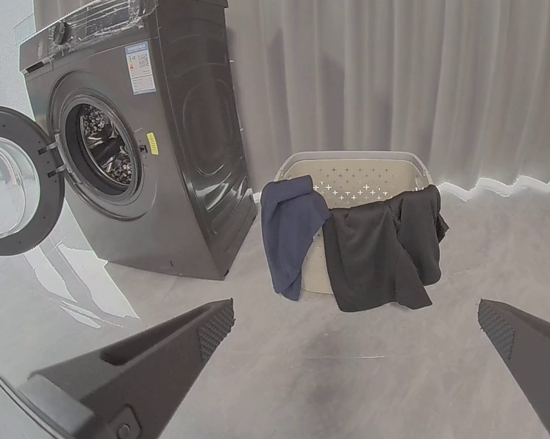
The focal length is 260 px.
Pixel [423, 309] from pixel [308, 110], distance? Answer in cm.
Roughly 85.3 centimeters in a straight line.

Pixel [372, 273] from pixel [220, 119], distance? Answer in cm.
Roughly 63.6 centimeters in a straight line.

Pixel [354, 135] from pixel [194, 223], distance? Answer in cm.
Roughly 69.0 centimeters in a straight line.

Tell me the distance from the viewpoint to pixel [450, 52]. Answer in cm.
I'd say 69.2 centimeters.

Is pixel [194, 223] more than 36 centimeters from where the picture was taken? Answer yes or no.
yes

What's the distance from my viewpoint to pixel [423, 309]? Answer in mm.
The depth is 654 millimeters.

